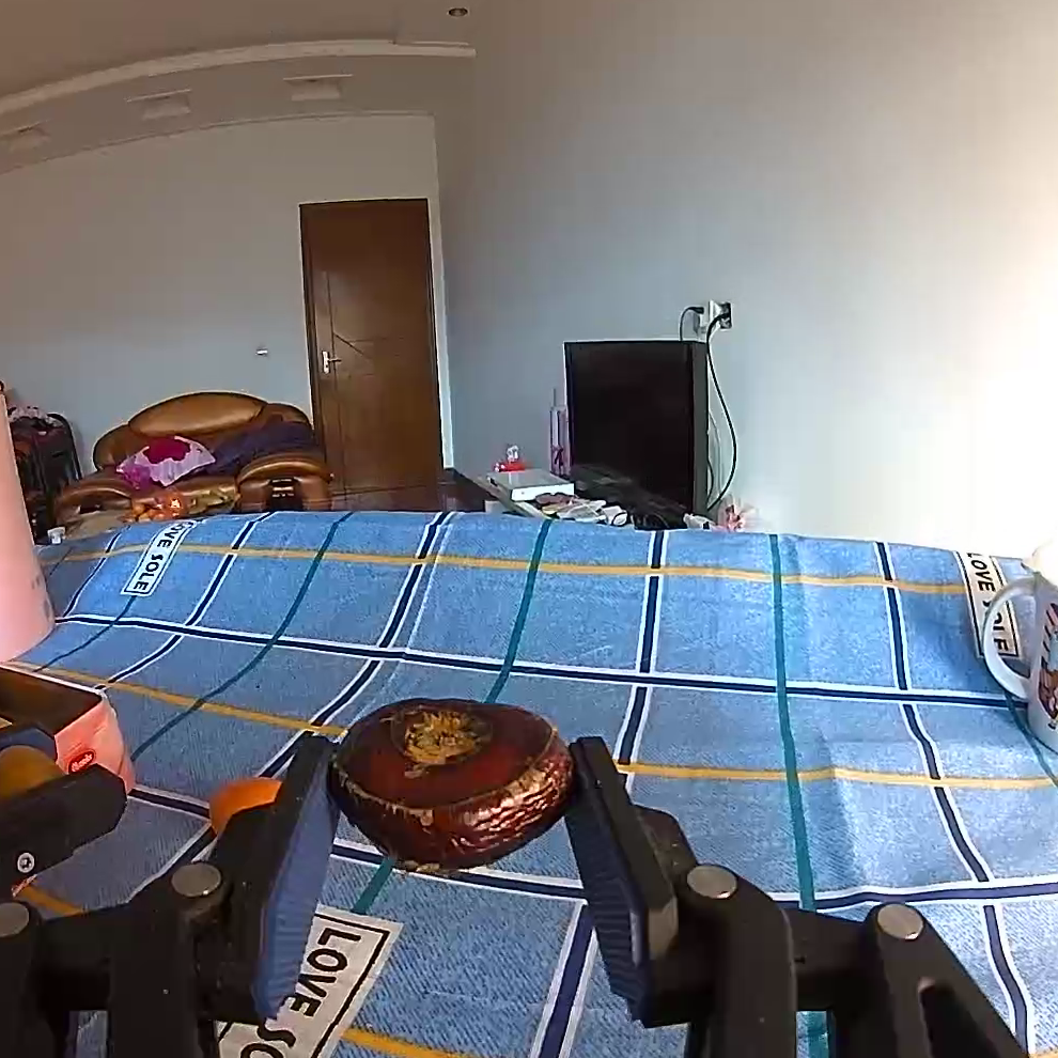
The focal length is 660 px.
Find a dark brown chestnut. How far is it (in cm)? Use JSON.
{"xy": [453, 794], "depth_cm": 10.2}
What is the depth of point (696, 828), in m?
0.24
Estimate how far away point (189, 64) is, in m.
2.55
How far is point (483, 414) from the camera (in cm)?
378.5
